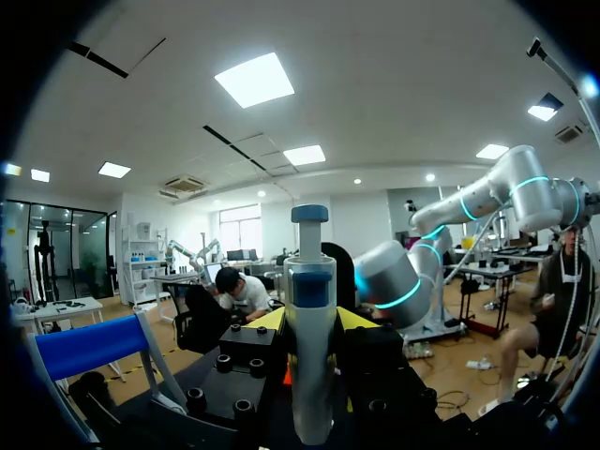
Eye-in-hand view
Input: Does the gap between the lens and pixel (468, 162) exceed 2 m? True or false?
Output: True.
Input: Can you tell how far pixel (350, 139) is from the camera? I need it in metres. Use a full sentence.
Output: Pixel (350, 139) is at a depth of 2.68 m.
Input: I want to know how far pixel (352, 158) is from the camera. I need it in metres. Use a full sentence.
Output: In camera coordinates, pixel (352, 158) has a depth of 3.41 m.
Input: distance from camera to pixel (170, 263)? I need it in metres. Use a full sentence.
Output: Looking through the camera, pixel (170, 263) is about 2.50 m away.
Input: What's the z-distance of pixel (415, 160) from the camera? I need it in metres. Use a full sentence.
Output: The camera sees pixel (415, 160) at a depth of 3.38 m.
